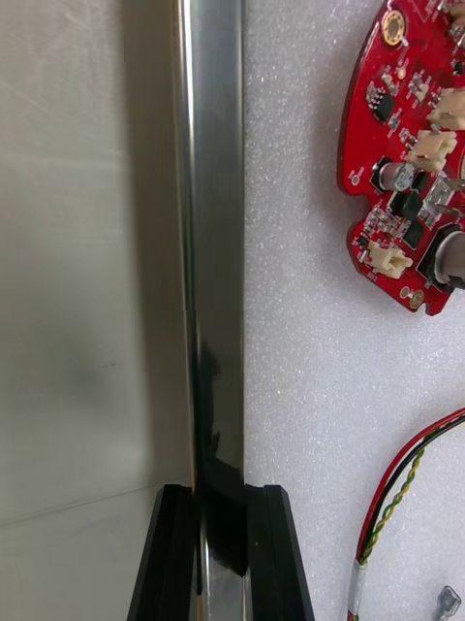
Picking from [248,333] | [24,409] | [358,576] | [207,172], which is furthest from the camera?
[358,576]

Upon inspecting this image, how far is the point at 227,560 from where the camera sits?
0.099 meters

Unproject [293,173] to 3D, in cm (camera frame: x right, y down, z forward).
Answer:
(2.0, -3.9, 11.0)

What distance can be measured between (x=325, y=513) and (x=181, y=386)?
93mm

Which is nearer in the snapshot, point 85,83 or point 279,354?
point 85,83

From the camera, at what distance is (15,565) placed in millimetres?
110

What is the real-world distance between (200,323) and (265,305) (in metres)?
0.041

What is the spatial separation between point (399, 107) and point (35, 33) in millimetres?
89

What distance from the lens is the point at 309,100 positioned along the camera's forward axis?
10.5 cm

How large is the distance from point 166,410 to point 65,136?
0.252 feet

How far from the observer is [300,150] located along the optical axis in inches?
4.28

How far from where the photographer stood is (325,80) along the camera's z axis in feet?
0.345

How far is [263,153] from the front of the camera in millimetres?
106

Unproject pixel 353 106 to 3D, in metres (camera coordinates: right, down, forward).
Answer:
(0.033, -0.052, 0.097)

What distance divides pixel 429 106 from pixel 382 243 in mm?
38

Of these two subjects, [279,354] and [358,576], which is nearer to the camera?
[279,354]

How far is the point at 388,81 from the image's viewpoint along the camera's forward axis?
0.098 metres

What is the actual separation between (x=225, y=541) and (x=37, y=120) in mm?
110

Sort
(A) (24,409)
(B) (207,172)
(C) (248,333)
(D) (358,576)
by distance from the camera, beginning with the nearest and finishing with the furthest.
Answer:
(B) (207,172) → (A) (24,409) → (C) (248,333) → (D) (358,576)

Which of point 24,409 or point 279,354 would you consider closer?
point 24,409

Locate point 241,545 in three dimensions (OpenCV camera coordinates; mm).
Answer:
(5, 61, 98)

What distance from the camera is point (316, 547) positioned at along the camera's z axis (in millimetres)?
161

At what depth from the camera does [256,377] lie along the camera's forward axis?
0.126 metres
